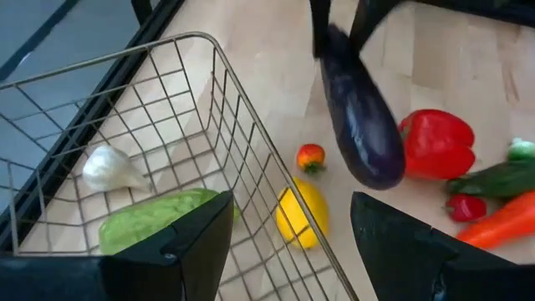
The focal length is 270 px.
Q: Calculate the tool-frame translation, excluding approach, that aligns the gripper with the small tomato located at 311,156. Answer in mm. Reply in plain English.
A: It's 35mm to the right and 49mm down in the gripper's frame.
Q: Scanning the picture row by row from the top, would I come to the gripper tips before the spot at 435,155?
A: No.
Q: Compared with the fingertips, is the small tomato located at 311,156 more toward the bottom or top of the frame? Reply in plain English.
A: The small tomato located at 311,156 is closer to the top edge than the fingertips.
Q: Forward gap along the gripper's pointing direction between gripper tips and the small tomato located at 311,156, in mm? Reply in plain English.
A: About 182mm.
